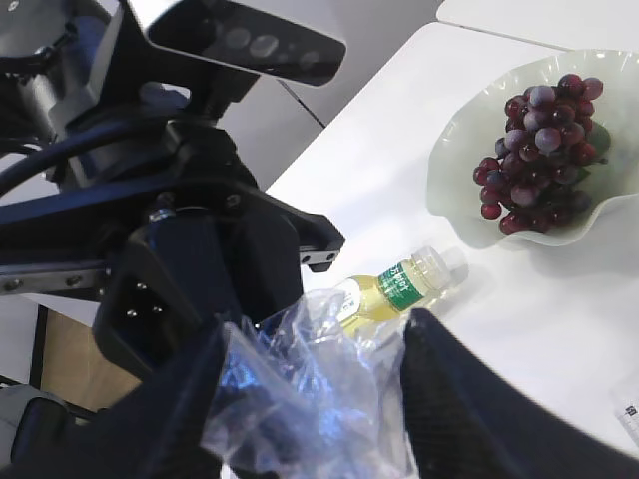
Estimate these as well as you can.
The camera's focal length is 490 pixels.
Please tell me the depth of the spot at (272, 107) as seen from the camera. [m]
approximately 1.157 m
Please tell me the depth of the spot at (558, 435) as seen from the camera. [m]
approximately 0.070 m
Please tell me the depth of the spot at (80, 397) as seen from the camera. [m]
approximately 2.412 m
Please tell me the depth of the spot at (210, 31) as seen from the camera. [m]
approximately 0.139 m
